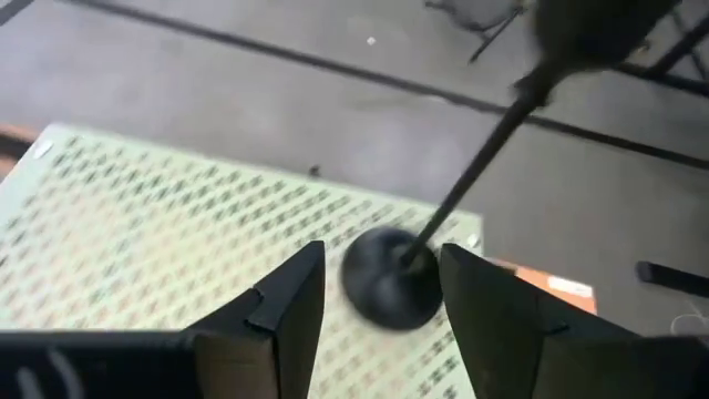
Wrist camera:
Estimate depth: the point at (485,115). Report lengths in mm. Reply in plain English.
The z-distance from the camera to the point at (485,115) is 1763 mm.
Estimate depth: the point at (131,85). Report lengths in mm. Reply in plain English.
The z-distance from the camera to the point at (131,85) is 1516 mm.
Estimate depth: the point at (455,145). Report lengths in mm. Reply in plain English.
The z-distance from the camera to the point at (455,145) is 1632 mm.
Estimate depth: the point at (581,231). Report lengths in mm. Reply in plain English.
The z-distance from the camera to the point at (581,231) is 1507 mm.
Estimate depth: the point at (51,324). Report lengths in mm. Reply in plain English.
The z-distance from the camera to the point at (51,324) is 195 mm.
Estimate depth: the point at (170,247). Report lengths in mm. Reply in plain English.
The z-distance from the camera to the point at (170,247) is 226 mm.
